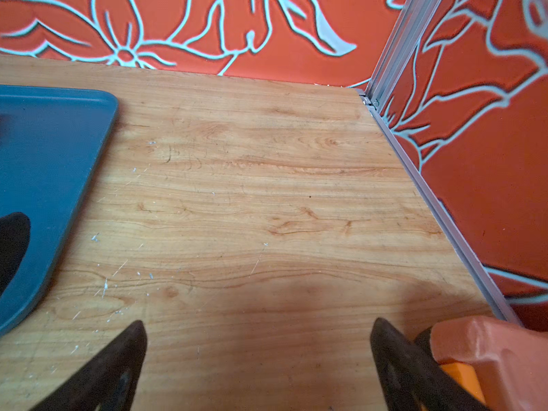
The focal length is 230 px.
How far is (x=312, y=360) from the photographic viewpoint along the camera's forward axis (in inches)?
6.30

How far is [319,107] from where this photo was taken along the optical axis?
37.4 centimetres

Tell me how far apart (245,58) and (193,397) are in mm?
460

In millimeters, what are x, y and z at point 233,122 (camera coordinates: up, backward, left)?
(107, -311, 57)

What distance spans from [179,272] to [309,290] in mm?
104

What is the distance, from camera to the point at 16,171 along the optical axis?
19.7cm

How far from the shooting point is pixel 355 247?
22.1 cm

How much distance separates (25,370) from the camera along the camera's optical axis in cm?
12.8

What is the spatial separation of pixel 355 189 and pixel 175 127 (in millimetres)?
230

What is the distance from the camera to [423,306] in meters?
0.196

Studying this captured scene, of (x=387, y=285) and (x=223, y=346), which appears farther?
(x=387, y=285)

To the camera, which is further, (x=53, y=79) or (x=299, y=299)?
(x=53, y=79)

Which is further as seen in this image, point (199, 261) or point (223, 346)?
point (199, 261)

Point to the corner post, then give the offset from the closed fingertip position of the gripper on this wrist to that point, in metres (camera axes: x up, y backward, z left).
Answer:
(396,53), offset (0.307, -0.332, -0.227)

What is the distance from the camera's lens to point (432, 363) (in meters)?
0.073

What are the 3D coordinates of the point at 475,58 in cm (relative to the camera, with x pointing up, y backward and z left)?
(17.1, -30.0, -25.0)

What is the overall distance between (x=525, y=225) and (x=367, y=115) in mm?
228

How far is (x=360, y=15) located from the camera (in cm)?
41.2
